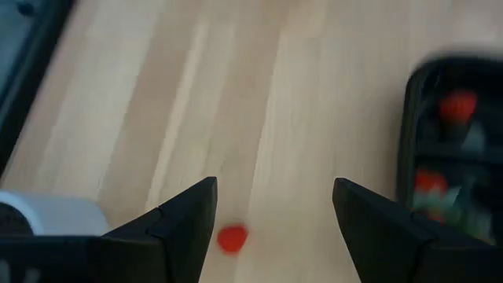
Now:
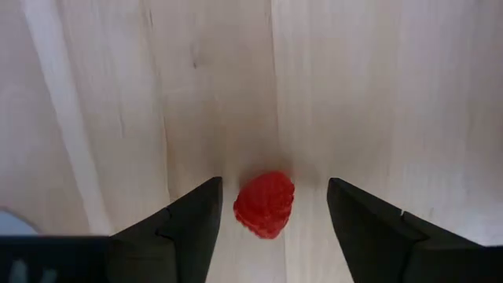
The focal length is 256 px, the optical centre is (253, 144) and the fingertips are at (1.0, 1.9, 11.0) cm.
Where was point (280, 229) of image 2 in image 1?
[239, 248]
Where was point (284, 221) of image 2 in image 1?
[241, 245]
